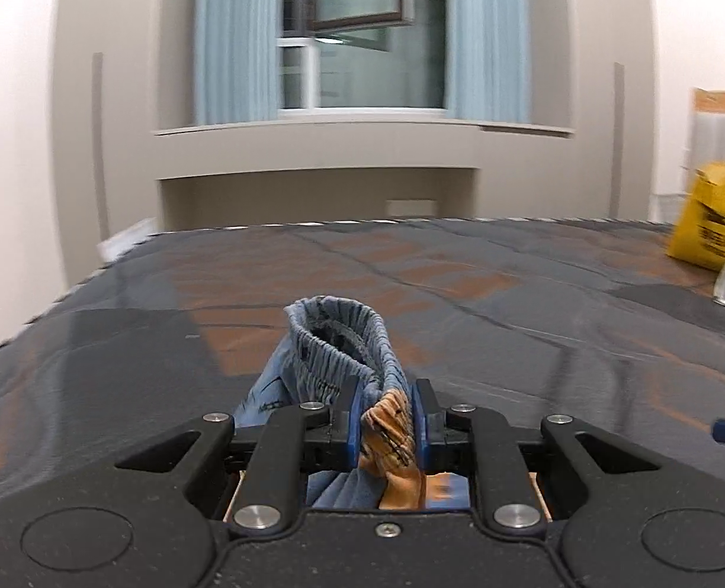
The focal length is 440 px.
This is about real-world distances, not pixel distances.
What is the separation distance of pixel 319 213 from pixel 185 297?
156.1cm

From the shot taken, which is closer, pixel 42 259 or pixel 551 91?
pixel 42 259

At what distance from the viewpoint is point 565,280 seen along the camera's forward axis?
80.4 centimetres

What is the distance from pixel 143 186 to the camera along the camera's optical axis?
5.526ft

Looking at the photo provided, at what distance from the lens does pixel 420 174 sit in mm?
2265

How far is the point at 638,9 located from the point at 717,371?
7.005 ft

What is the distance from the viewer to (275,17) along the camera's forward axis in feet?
6.214

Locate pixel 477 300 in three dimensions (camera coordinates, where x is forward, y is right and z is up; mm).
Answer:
(714, 190, -12)

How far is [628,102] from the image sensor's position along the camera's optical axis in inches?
68.29

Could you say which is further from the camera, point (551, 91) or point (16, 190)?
point (551, 91)

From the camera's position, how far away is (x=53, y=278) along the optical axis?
65.60 inches

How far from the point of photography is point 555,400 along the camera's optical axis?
1.399ft

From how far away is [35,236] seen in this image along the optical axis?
1.523 metres

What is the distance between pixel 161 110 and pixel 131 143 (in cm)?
19.9

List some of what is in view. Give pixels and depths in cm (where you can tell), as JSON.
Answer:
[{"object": "bunched waistband", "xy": [342, 342]}, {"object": "yellow bag", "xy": [721, 218], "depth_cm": 70.1}]

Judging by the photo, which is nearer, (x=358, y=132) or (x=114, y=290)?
(x=114, y=290)

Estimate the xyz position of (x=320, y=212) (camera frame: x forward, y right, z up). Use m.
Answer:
(2.242, -0.219, 0.416)

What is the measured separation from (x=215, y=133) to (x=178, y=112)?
0.441 meters
